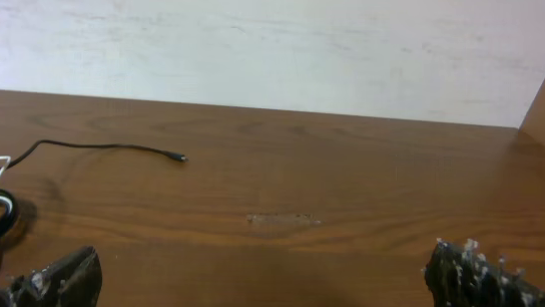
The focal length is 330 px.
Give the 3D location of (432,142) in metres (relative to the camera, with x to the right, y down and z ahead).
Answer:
(0.275, -0.018, 0.570)

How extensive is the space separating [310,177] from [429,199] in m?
0.155

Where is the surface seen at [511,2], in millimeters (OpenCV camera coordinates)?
(400, -252, 562)

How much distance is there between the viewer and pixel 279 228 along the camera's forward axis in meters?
0.346

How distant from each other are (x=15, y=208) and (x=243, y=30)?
41.1 cm

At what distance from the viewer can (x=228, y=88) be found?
1.950 ft

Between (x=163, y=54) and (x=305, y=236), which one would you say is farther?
(x=163, y=54)

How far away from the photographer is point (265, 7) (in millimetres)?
534

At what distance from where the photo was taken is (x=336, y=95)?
61.8 cm

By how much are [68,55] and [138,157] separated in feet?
0.885

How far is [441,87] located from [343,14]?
24.1cm

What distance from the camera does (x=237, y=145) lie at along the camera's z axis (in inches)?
19.21

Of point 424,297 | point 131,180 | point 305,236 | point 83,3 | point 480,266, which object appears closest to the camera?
point 480,266

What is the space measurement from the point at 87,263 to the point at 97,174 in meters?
0.349

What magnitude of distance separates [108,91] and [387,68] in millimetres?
509

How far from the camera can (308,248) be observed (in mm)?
326

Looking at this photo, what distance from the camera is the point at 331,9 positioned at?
0.543m

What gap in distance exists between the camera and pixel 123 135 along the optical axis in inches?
18.65

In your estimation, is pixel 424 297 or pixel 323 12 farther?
pixel 323 12

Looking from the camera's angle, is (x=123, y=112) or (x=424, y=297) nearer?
(x=424, y=297)

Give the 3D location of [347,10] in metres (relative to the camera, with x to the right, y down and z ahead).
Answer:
(0.123, -0.237, 0.547)

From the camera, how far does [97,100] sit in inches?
22.50

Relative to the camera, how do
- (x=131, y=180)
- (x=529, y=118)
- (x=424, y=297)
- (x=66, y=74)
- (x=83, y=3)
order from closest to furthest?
(x=424, y=297)
(x=131, y=180)
(x=83, y=3)
(x=66, y=74)
(x=529, y=118)
